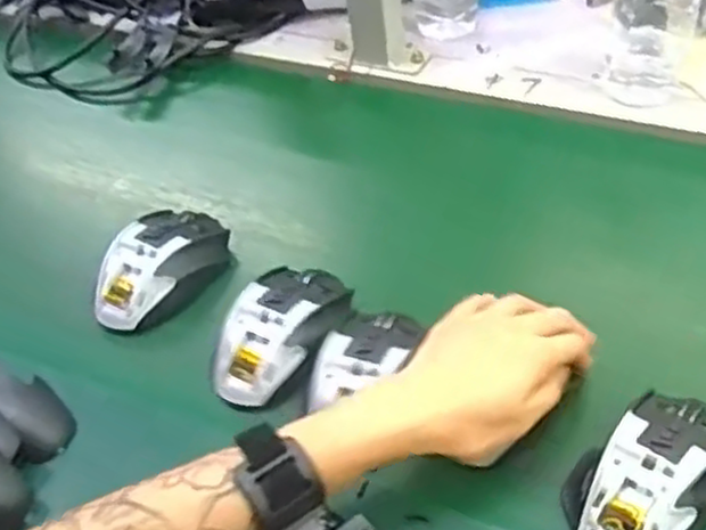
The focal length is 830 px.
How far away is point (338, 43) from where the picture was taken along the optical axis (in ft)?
2.716

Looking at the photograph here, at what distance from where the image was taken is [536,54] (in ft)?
2.614

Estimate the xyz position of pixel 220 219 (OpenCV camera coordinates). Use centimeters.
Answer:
(-10.4, -3.4, 67.3)

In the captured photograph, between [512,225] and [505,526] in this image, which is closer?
[505,526]

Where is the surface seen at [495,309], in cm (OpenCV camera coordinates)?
(8.5, 2.7, 48.8)

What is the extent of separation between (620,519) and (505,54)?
499mm

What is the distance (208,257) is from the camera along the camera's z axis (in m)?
0.624

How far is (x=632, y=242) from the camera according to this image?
0.905m

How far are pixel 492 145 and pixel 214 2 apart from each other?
31.1 cm

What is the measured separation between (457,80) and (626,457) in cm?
43.0

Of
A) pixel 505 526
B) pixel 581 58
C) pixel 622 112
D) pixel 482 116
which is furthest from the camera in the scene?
pixel 482 116

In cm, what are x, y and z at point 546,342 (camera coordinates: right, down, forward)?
(10.9, 4.4, 45.9)

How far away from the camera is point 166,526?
37.5cm

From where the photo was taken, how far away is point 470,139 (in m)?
0.886

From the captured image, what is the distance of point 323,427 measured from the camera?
1.363 feet

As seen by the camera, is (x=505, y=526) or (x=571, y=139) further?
(x=571, y=139)

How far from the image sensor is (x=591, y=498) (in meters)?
0.434

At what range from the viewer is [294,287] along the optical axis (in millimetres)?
570

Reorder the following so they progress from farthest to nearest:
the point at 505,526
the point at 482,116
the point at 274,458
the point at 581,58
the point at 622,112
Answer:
1. the point at 482,116
2. the point at 581,58
3. the point at 622,112
4. the point at 505,526
5. the point at 274,458

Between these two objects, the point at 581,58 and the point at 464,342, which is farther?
the point at 581,58

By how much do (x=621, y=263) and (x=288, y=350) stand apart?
515 mm

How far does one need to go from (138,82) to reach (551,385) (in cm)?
55.7

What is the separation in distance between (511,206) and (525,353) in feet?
1.626
